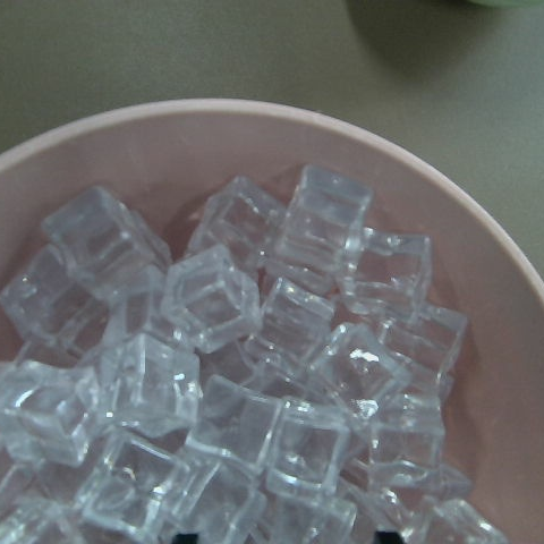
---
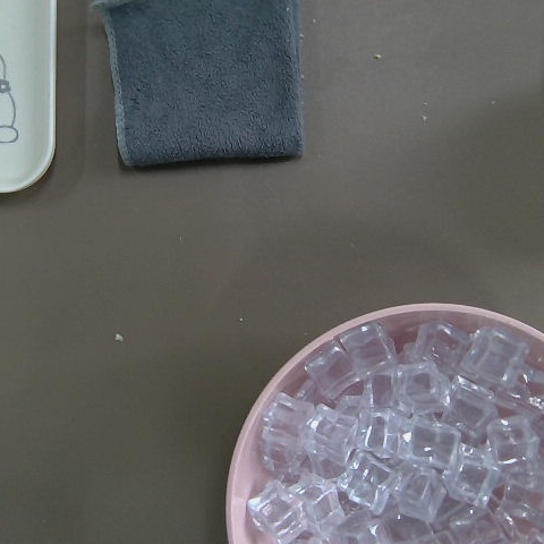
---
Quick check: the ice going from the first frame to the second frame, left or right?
Right.
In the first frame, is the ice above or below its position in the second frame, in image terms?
Above.
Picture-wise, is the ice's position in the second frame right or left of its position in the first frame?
Right.
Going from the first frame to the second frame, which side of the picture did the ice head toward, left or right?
Right.
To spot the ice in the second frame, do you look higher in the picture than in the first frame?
No.
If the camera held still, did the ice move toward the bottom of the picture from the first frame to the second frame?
Yes.
